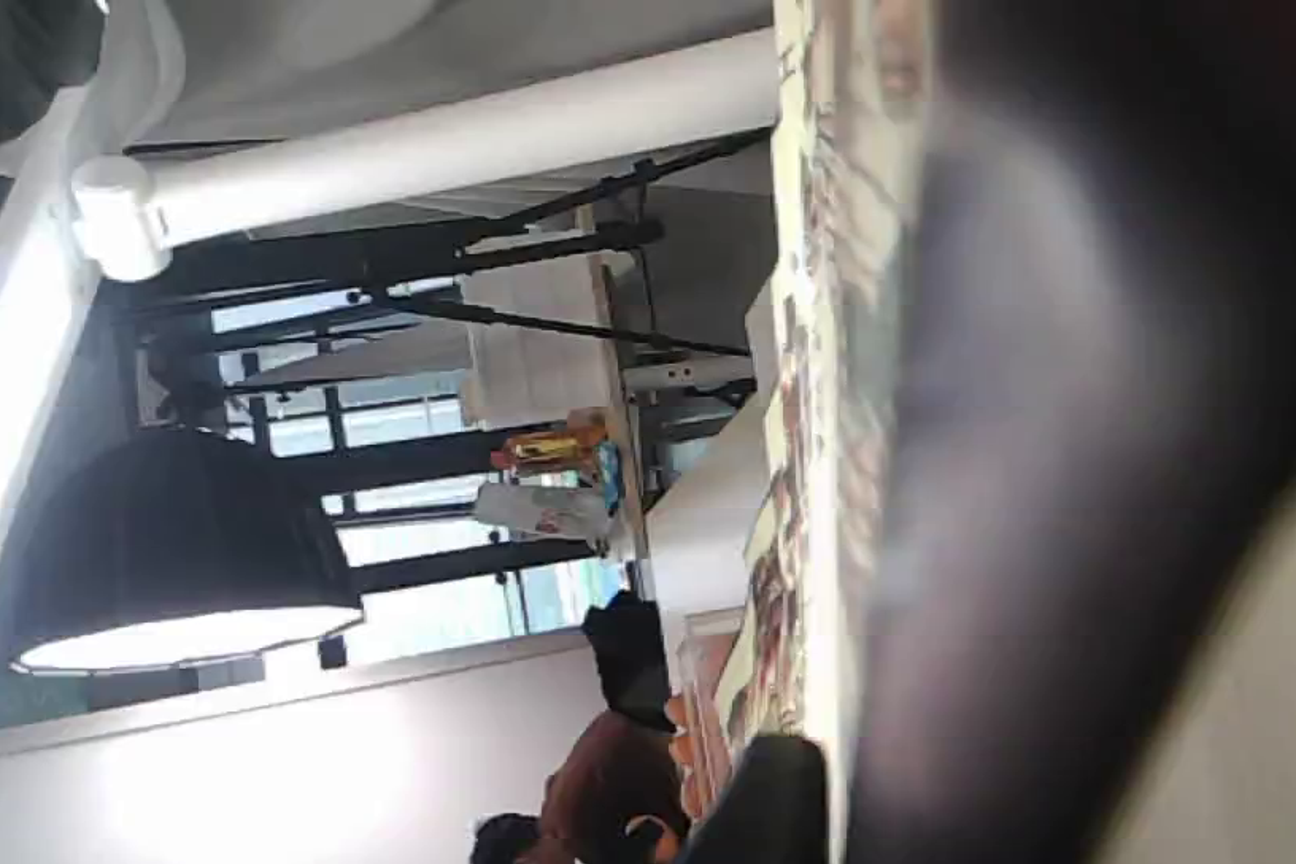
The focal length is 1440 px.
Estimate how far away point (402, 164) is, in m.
0.431
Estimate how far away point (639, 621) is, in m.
3.018
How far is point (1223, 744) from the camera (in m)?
0.469
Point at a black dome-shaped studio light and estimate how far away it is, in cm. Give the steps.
Location: (170, 548)
Opposite edges: (167, 428), (191, 668)
Apparent span = √((191 − 167)² + (668 − 428)²) = 241 px
Actual span ≈ 55.2 cm
Depth = focal length × actual span / apparent span = 1440 × 55.2 / 241 = 329.8 cm
